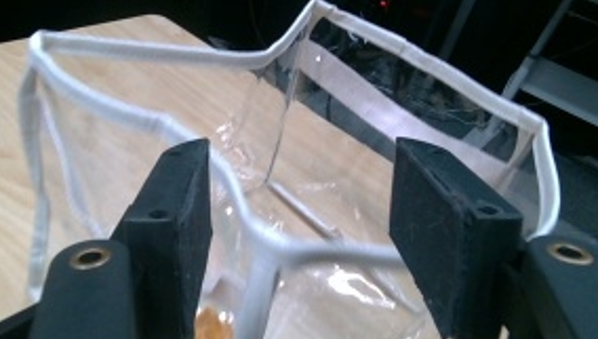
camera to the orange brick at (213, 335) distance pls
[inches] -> 12.9 inches
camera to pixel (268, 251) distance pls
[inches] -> 5.8 inches
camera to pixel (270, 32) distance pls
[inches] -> 69.9 inches
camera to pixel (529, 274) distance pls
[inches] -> 2.7 inches
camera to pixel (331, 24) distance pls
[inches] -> 13.5 inches
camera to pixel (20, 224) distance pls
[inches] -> 14.6 inches
